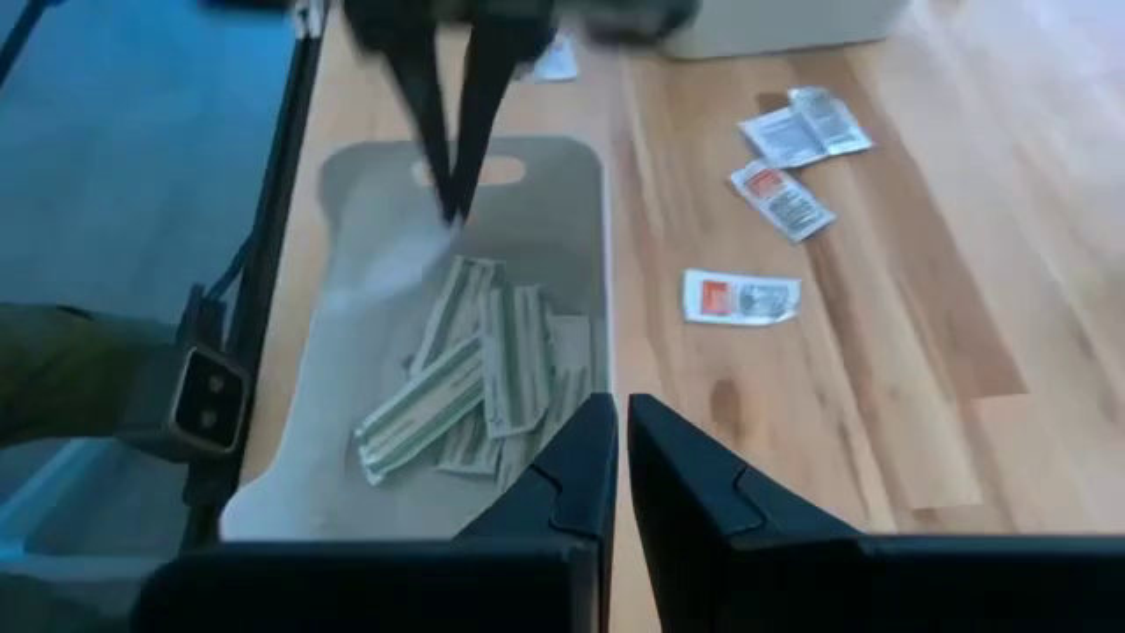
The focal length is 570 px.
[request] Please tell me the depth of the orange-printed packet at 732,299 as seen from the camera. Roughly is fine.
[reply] 32 centimetres, roughly.
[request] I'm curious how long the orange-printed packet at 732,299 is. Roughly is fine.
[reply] Probably 6 centimetres.
